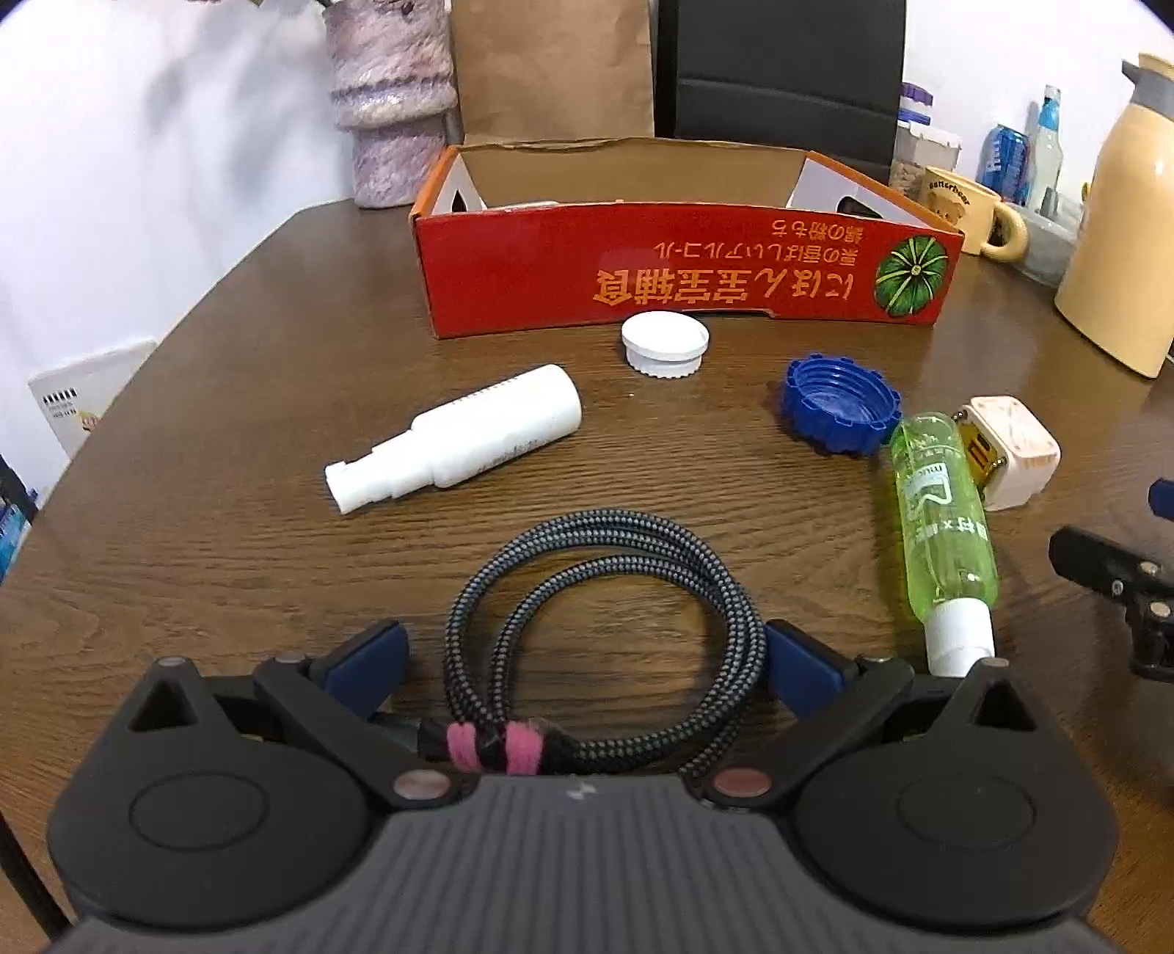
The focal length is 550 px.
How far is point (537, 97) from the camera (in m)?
0.45
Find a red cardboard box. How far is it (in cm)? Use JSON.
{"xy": [661, 272], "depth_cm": 26.2}
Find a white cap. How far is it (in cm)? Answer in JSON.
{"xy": [665, 343], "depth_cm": 24.1}
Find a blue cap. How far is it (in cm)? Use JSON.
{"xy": [841, 404], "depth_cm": 21.4}
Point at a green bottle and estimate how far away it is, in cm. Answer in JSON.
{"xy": [943, 514], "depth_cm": 15.0}
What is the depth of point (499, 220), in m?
0.23
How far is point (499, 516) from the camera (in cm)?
18.9
